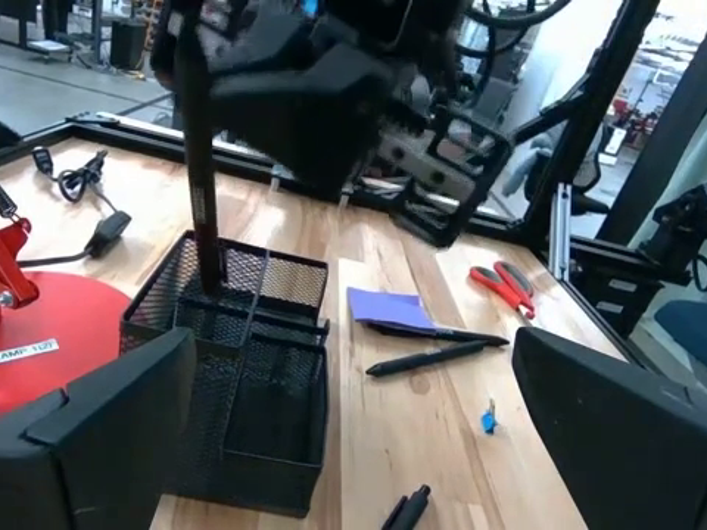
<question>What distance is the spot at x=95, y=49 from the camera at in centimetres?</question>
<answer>430.8 cm.</answer>
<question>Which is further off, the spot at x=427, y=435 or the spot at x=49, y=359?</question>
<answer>The spot at x=427, y=435.</answer>
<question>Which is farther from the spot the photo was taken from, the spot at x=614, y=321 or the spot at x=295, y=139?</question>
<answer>The spot at x=614, y=321.</answer>
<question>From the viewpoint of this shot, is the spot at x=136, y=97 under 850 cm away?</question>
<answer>Yes.</answer>
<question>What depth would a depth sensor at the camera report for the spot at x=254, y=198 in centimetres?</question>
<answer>65.9 cm.</answer>
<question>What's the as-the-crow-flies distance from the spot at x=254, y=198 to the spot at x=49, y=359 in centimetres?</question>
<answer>42.8 cm.</answer>
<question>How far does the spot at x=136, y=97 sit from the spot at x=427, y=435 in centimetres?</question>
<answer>405.4 cm.</answer>
